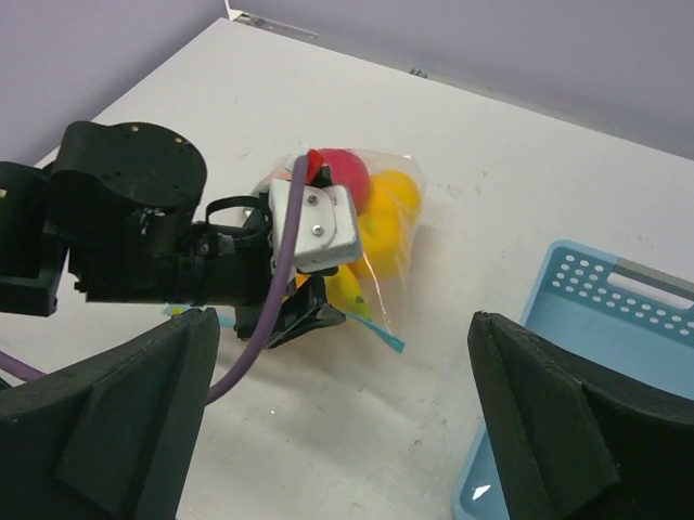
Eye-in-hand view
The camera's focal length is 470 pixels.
[request] Order pixel [295, 38] and pixel [336, 304] by distance to the camera: which is closest?
[reply] Pixel [336, 304].
[request] Camera distance of pixel [132, 113]?
[reply] 78.4 cm.
[request] Is pixel [360, 173] more in the foreground than pixel [436, 31]? Answer yes or no.
[reply] Yes.
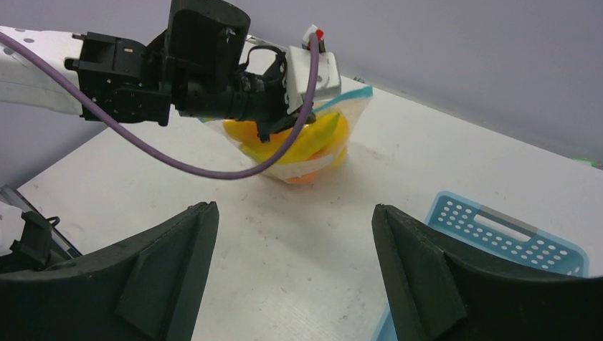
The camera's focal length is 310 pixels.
[request] Order pixel [544, 78] and pixel [245, 90] by distance to the camera: which is closest?
[reply] Pixel [245, 90].
[request] Camera distance of pixel [365, 311]?
[reply] 47.3 cm.
[request] Is pixel [304, 142] more in the foreground than pixel [546, 289]? Answer yes or no.
[reply] No.
